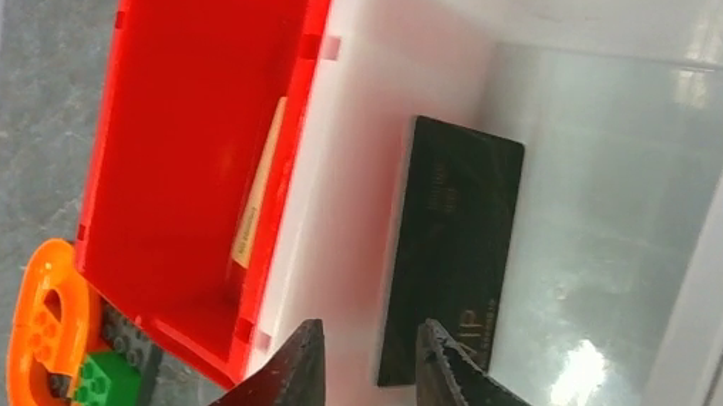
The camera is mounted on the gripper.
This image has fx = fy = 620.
- The black card at (466,164): how far in front of the fingers, along the direction the hand points, in centimetres?
- 7.3 cm
- With a tolerance of 2 cm, is the gripper pointed at the black card at (466,164)?
- No
